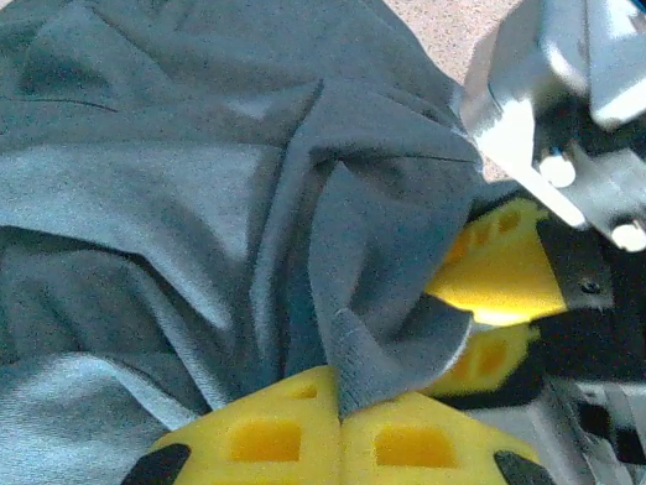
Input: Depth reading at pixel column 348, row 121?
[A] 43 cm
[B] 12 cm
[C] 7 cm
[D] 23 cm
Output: D
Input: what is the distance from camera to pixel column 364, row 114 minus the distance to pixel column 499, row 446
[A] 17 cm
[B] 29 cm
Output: A
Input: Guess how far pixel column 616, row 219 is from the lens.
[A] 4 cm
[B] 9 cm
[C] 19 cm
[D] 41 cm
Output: B
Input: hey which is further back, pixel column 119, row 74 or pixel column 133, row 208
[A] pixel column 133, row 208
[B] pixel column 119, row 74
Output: B
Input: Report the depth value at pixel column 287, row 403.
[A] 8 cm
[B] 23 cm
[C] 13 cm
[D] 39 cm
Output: A
